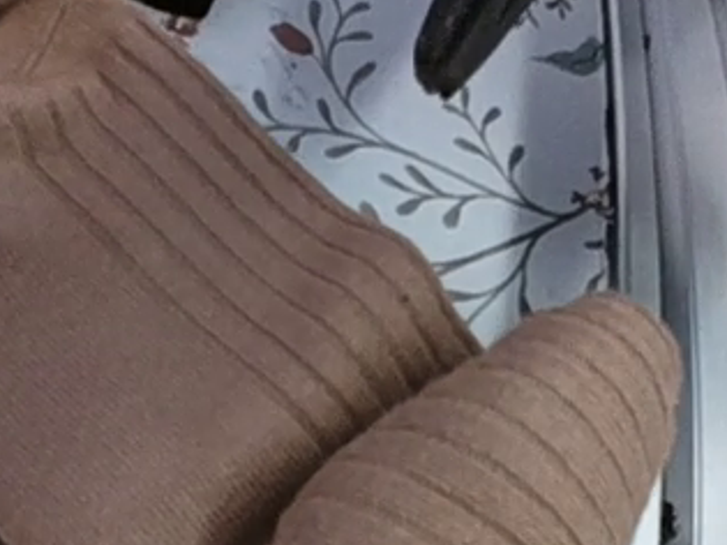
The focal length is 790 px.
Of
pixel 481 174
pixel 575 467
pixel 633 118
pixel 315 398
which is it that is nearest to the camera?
pixel 575 467

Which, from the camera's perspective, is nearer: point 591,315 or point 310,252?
point 591,315

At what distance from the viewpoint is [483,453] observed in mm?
85

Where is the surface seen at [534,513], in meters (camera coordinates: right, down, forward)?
(0.019, 0.027, 0.083)

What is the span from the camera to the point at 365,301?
12.0cm

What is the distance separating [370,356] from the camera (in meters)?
0.116

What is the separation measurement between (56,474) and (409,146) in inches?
3.77

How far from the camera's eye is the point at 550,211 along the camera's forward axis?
16.2cm

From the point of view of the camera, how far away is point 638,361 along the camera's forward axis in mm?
98

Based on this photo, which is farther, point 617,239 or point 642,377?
point 617,239

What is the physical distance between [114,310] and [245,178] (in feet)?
0.104

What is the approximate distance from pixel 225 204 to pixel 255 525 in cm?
5.2

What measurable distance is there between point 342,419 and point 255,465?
0.048ft

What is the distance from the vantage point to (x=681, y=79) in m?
0.204

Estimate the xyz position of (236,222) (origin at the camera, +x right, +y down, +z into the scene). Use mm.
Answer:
(-20, -8, 124)

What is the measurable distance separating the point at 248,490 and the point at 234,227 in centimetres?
4.2

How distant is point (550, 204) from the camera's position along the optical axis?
0.163 metres

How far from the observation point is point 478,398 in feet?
0.297

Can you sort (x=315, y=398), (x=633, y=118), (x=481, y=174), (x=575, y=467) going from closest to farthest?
(x=575, y=467) → (x=315, y=398) → (x=481, y=174) → (x=633, y=118)

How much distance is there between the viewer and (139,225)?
0.120 metres

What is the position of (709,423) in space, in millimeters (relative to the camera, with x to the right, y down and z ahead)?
(70, 30, 146)

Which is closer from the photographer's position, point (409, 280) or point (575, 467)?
point (575, 467)
